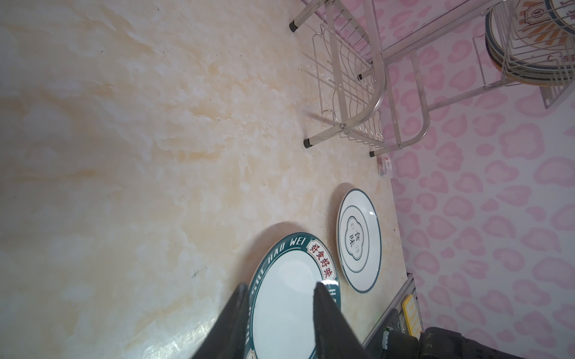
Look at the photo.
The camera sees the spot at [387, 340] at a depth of 17 in.
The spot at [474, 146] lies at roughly 23 in from the camera.
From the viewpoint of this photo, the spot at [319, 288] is 3 in away.
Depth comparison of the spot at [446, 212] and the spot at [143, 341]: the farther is the spot at [446, 212].
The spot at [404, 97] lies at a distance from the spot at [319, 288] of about 32 in.
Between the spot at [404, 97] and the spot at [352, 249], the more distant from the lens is the spot at [404, 97].
